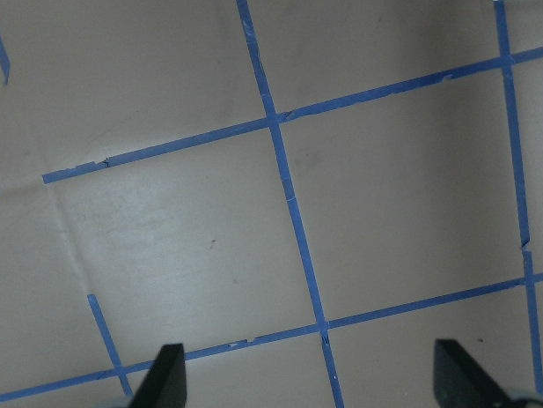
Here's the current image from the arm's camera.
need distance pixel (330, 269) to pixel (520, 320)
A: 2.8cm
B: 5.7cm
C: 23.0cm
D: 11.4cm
C

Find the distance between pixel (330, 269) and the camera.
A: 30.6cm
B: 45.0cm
B

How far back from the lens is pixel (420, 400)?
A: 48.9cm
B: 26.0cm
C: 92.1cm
A

